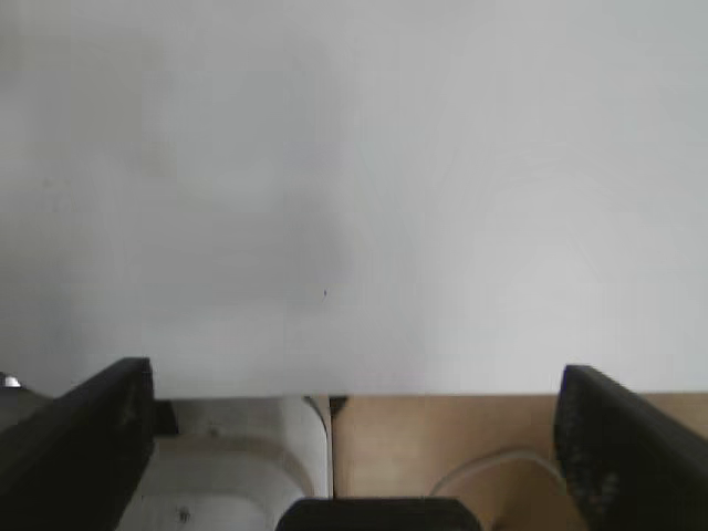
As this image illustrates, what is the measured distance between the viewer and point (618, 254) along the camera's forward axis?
28.9cm

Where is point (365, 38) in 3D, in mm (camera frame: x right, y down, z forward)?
(-1, -109, 276)

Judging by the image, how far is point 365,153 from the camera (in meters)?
0.28

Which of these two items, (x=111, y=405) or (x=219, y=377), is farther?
(x=219, y=377)

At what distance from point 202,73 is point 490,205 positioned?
0.16 m

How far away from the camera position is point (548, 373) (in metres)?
0.29

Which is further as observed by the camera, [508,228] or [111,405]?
[508,228]

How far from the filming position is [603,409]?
0.338 feet

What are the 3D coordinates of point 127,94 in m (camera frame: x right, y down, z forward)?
(-0.117, -0.082, 0.276)

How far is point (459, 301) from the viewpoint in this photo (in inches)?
11.37

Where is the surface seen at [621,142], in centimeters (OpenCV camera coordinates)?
(12.6, -5.9, 28.3)

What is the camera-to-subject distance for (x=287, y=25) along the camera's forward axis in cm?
27.5

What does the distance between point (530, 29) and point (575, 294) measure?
134 millimetres

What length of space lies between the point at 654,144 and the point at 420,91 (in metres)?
0.12

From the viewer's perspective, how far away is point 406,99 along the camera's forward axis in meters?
0.28

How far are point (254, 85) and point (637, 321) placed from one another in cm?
22.7

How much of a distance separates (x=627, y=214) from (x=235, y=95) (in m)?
0.20

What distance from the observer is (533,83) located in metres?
0.28

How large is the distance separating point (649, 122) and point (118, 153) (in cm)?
26.2

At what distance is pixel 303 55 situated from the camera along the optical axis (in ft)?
0.91
